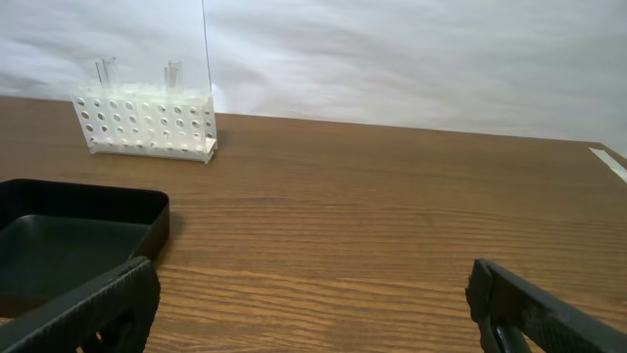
> What is the separation between the fingertips and the translucent white rack at pixel (142,119) (centimeters)?
~42.8cm
> What is the separation between the fingertips and the black tray at pixel (76,226) (centimeters)?
~34.9cm
